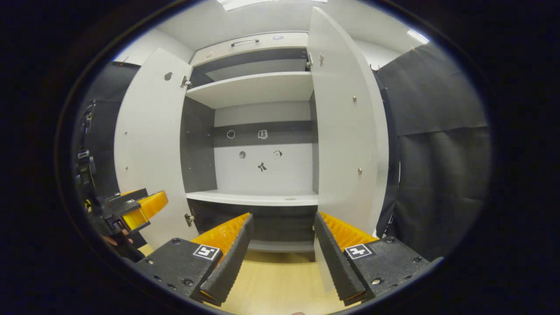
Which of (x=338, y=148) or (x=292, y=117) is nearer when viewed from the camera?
(x=338, y=148)

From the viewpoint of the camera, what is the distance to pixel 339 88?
0.563 ft

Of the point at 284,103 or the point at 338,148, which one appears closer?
the point at 338,148

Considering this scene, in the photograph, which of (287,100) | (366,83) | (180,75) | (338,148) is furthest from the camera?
(287,100)

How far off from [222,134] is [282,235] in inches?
24.73

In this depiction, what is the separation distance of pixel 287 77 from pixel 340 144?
1.112 feet

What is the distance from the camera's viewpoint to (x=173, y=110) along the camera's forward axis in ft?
1.163

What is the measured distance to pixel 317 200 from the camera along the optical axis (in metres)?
0.388

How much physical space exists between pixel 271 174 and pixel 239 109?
0.411 metres

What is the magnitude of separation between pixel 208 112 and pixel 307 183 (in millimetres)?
636

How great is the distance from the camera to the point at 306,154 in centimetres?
63.9

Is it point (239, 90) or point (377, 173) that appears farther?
point (239, 90)

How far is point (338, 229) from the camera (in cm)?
10.4

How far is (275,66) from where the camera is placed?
19.35 inches

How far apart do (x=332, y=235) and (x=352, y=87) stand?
0.178 meters

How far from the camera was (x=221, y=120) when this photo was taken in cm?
66.5

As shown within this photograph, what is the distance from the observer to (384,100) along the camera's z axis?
2.645ft

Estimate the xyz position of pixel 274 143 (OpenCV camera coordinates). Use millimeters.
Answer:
(-29, -94, 653)

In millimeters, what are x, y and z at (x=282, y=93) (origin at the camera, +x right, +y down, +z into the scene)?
(7, -317, 519)

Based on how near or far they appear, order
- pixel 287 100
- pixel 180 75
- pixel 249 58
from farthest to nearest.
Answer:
pixel 287 100, pixel 249 58, pixel 180 75

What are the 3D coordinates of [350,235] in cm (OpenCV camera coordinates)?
(5.7, 6.9, 8.9)

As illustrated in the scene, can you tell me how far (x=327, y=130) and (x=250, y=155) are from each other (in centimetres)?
46.9

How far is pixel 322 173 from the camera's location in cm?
34.4
